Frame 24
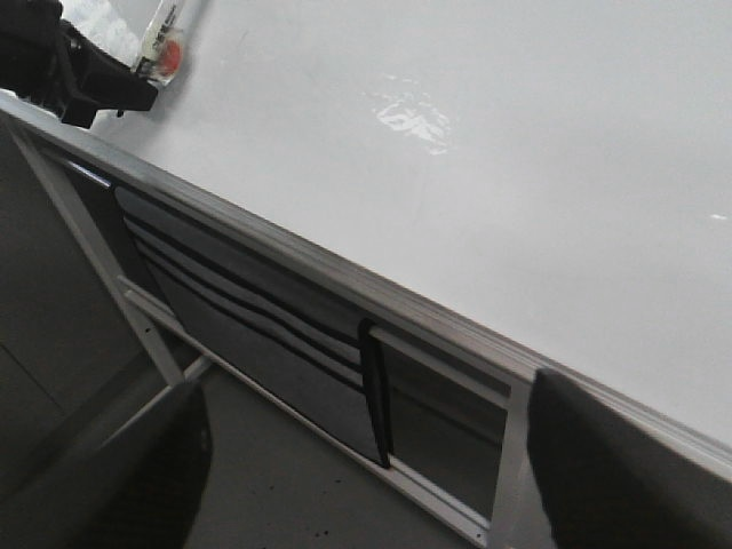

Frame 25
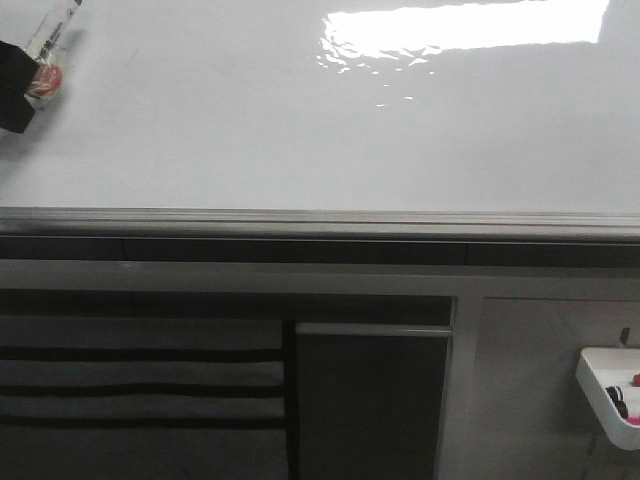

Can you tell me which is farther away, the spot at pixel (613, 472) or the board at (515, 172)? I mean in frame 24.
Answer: The board at (515, 172)
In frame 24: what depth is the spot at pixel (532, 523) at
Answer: Approximately 53.9 centimetres
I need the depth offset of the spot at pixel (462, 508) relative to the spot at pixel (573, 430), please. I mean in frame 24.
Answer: Approximately 55.5 centimetres
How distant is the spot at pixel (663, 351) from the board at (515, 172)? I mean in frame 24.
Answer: Approximately 12.2 centimetres
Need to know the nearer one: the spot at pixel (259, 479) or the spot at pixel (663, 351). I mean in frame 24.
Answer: The spot at pixel (663, 351)
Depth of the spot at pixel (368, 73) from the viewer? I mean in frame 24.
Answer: Approximately 37.1 centimetres
